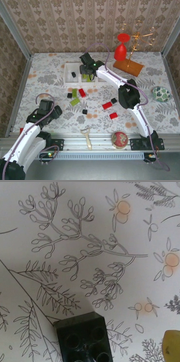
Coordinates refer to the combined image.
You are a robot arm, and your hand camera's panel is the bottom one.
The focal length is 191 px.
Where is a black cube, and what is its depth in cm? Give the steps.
Location: (83, 345)
Edge pixels: (60, 349), (108, 338)
Apparent size = √((108 − 60)² + (349 − 338)²) = 49 px
Physical size ≈ 3.1 cm
Depth = focal length × physical size / apparent size = 191 × 3.1 / 49 = 12.1 cm
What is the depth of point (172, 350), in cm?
8.5
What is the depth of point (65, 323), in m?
0.12
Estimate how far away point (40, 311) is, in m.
0.13
